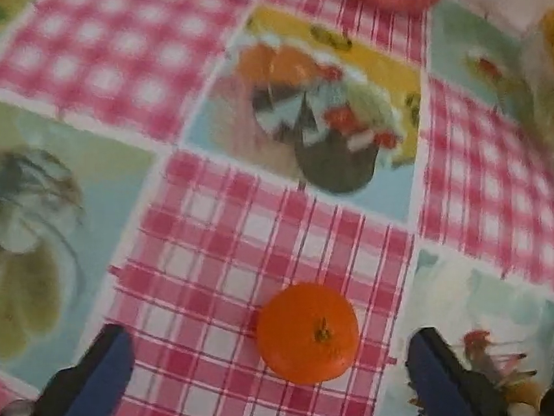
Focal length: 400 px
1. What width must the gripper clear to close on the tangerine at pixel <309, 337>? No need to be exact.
38mm
